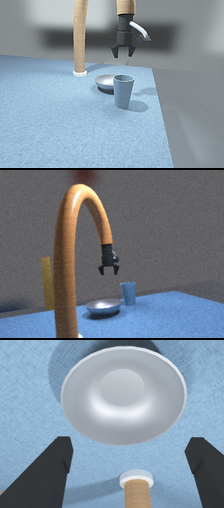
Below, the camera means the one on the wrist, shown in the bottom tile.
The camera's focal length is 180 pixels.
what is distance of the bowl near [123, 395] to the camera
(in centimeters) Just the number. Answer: 28.5
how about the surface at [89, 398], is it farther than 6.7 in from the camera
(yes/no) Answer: Yes
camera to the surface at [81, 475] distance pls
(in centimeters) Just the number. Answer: 48.7
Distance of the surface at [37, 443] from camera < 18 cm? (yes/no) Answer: No
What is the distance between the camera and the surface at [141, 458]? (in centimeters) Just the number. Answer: 41.9
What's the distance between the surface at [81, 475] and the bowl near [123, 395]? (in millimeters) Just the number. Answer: 294
